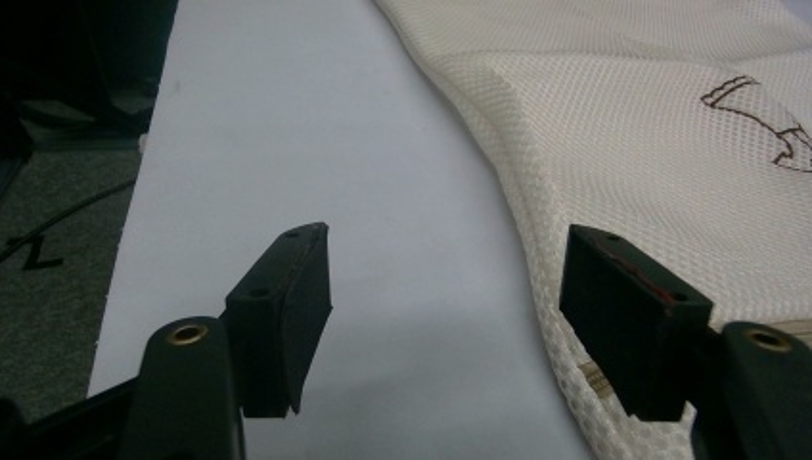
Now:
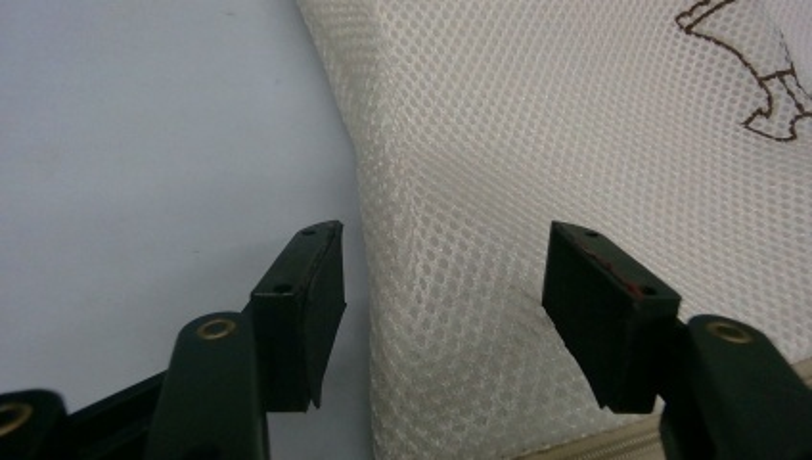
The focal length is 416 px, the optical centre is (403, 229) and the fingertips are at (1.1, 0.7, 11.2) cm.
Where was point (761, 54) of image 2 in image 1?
[773, 118]
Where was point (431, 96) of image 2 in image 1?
[551, 136]
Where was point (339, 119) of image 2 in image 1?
[477, 153]
